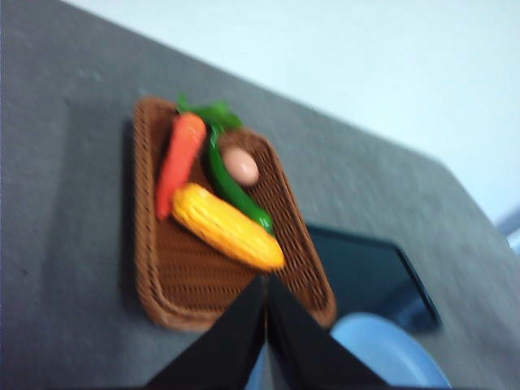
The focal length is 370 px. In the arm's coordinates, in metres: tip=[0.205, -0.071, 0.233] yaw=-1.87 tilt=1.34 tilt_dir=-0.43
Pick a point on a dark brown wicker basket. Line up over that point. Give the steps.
Dark brown wicker basket: pixel (188, 280)
Spot straight below the gripper: below the image
Gap right in the image: about 0.022 m
Gap up in the image: about 0.163 m
Image right, in the arm's axes = (cos(yaw), sin(yaw)) = (cos(-1.87), sin(-1.87)) = (-0.295, -0.956)
Image up, in the arm's axes = (-sin(yaw), cos(yaw)) = (0.956, -0.295)
Move = gap right * image right + gap up * image up = 0.022 * (-0.295, -0.956) + 0.163 * (0.956, -0.295) = (0.149, -0.069) m
Goal = tip + move = (0.205, -0.071) + (0.149, -0.069) = (0.354, -0.140) m
Distance to move = sqrt(0.149^2 + (-0.069)^2) = 0.164 m
Lined up before moving (within 0.02 m)? 0.164 >= 0.02, so no
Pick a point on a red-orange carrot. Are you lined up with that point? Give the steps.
Red-orange carrot: pixel (179, 158)
Spot straight below the gripper: below the image
Gap right in the image: about -0.031 m
Gap up in the image: about 0.279 m
Image right, in the arm's axes = (cos(yaw), sin(yaw)) = (cos(-1.87), sin(-1.87)) = (-0.295, -0.956)
Image up, in the arm's axes = (-sin(yaw), cos(yaw)) = (0.956, -0.295)
Move = gap right * image right + gap up * image up = -0.031 * (-0.295, -0.956) + 0.279 * (0.956, -0.295) = (0.276, -0.053) m
Goal = tip + move = (0.205, -0.071) + (0.276, -0.053) = (0.481, -0.124) m
Distance to move = sqrt(0.276^2 + (-0.053)^2) = 0.281 m
Lined up (within 0.02 m)? 0.281 >= 0.02, so no
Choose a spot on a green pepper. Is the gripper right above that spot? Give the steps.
Green pepper: pixel (231, 187)
Spot straight below the gripper: below the image
Gap right in the image: about 0.042 m
Gap up in the image: about 0.295 m
Image right, in the arm's axes = (cos(yaw), sin(yaw)) = (cos(-1.87), sin(-1.87)) = (-0.295, -0.956)
Image up, in the arm's axes = (-sin(yaw), cos(yaw)) = (0.956, -0.295)
Move = gap right * image right + gap up * image up = 0.042 * (-0.295, -0.956) + 0.295 * (0.956, -0.295) = (0.270, -0.127) m
Goal = tip + move = (0.205, -0.071) + (0.270, -0.127) = (0.475, -0.198) m
Distance to move = sqrt(0.270^2 + (-0.127)^2) = 0.298 m
Lined up (within 0.02 m)? 0.298 >= 0.02, so no
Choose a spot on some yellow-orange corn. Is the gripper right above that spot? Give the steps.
Yellow-orange corn: pixel (228, 227)
Spot straight below the gripper: below the image
Gap right in the image: about 0.039 m
Gap up in the image: about 0.206 m
Image right, in the arm's axes = (cos(yaw), sin(yaw)) = (cos(-1.87), sin(-1.87)) = (-0.295, -0.956)
Image up, in the arm's axes = (-sin(yaw), cos(yaw)) = (0.956, -0.295)
Move = gap right * image right + gap up * image up = 0.039 * (-0.295, -0.956) + 0.206 * (0.956, -0.295) = (0.185, -0.098) m
Goal = tip + move = (0.205, -0.071) + (0.185, -0.098) = (0.390, -0.169) m
Distance to move = sqrt(0.185^2 + (-0.098)^2) = 0.209 m
Lined up (within 0.02 m)? 0.209 >= 0.02, so no
